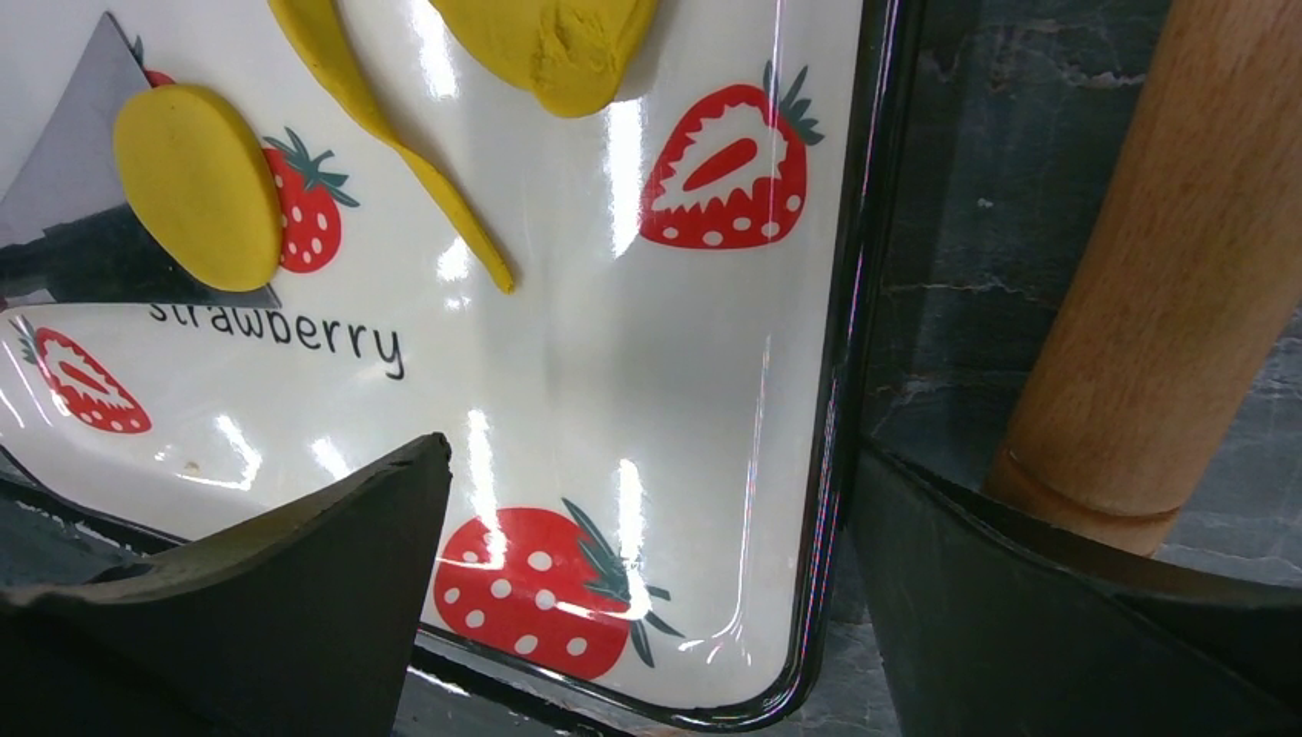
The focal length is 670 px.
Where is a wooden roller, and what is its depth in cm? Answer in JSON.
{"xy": [1186, 287], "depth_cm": 8.8}
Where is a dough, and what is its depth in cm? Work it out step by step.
Position in the image: (192, 165)
Endpoints: (168, 87), (231, 291)
Apparent span = √((231 - 168)² + (291 - 87)²) = 214 px
True span ≈ 5.6 cm
Distance = focal length × true span / apparent span = 670 × 5.6 / 214 = 17.5 cm
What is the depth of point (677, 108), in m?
0.127
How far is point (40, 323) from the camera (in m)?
0.252
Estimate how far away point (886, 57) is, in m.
0.112
